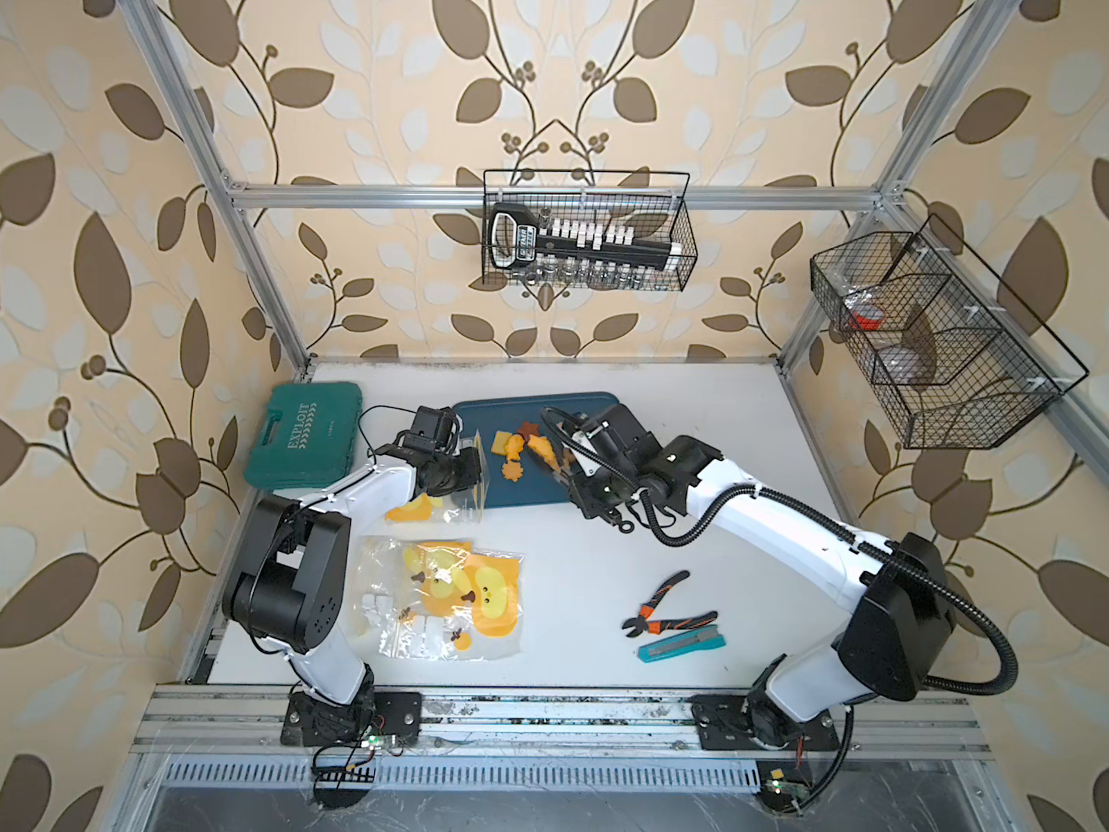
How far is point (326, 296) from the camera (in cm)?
112.5
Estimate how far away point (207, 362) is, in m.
0.921
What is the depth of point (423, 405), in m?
0.761
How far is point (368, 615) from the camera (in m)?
0.823
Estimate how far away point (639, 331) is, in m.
1.200
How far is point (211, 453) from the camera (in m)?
0.929
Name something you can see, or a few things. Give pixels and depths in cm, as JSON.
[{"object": "orange black pliers", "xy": [644, 622], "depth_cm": 83.9}, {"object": "green plastic tool case", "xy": [309, 431], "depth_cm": 103.6}, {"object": "stack of duck bags", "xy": [433, 600], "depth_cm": 85.4}]
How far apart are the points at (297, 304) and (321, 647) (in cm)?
86.3
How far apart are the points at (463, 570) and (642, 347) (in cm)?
69.1
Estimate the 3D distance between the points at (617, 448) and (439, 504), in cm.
41.0
